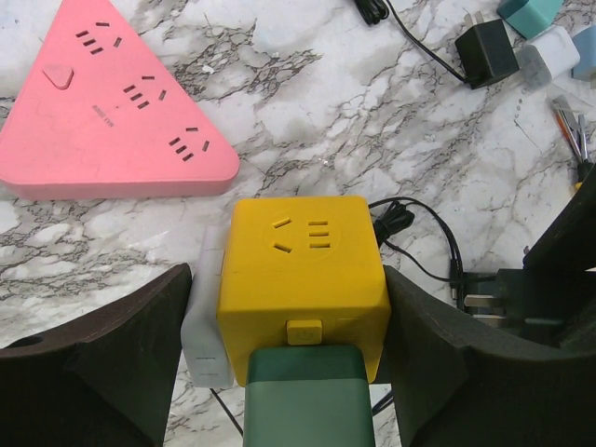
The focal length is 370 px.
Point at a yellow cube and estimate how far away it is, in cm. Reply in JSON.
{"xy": [303, 277], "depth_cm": 12.6}
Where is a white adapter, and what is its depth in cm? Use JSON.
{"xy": [203, 348], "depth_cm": 13.0}
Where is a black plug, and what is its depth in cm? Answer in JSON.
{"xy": [485, 50], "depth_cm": 31.1}
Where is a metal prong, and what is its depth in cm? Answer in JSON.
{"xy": [472, 300], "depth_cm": 17.5}
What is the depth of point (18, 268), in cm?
23.1
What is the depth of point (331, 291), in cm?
12.1
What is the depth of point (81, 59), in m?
0.22
